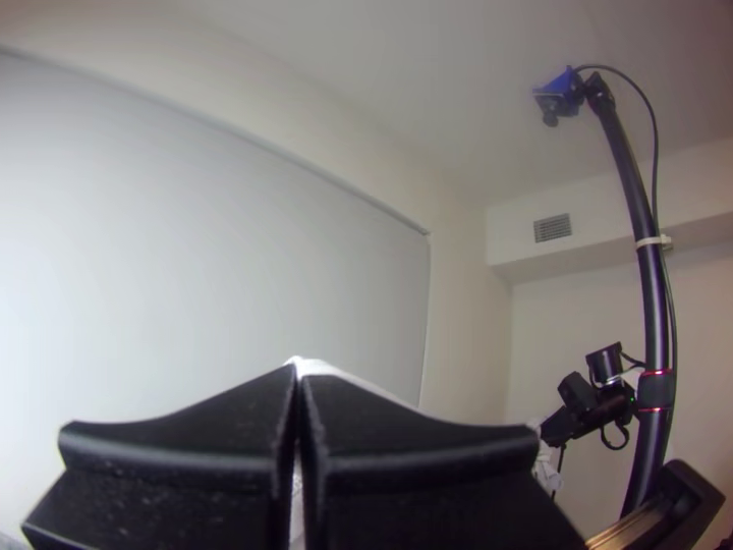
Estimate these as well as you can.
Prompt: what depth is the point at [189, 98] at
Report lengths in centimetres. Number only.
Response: 86.2

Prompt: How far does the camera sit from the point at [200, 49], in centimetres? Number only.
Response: 91.0

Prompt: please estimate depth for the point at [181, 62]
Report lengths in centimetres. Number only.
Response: 85.7

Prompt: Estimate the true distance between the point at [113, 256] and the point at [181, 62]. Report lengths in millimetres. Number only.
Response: 673

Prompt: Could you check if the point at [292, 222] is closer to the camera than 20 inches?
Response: nope

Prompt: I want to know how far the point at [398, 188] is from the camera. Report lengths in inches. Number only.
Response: 57.5

